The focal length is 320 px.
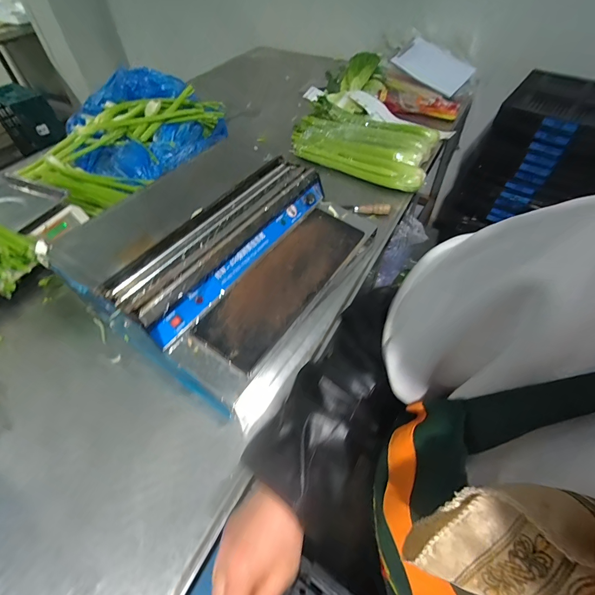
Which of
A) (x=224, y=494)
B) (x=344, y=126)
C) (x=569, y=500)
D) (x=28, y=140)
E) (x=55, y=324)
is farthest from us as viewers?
(x=28, y=140)

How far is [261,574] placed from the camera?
11.04 inches

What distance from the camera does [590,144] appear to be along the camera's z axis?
1.02m

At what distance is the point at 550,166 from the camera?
1.14 m

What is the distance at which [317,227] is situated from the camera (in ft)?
2.21

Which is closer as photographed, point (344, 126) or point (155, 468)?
point (155, 468)

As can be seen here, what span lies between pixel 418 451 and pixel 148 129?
1152mm

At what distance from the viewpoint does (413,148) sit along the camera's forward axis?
3.169 feet

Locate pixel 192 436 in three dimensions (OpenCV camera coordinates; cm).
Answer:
(-17.1, 22.7, 53.1)

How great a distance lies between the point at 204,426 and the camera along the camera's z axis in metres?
0.54

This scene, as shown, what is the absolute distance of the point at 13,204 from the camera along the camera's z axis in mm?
755

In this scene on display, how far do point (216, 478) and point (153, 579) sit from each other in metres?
0.13

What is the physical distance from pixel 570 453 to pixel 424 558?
0.09 metres

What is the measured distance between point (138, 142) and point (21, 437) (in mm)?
838

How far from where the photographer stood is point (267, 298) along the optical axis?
0.58 metres

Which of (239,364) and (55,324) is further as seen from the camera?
(55,324)

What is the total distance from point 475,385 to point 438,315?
52 millimetres

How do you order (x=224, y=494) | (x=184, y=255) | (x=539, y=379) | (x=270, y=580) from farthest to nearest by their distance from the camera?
(x=184, y=255) → (x=224, y=494) → (x=270, y=580) → (x=539, y=379)

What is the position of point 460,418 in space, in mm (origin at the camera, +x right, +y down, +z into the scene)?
(103, 76, 205)

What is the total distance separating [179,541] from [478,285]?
1.643 feet

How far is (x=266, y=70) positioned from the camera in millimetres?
1432

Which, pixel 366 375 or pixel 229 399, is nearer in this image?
pixel 366 375

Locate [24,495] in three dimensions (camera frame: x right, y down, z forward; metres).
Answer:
(-0.406, 0.294, 0.483)
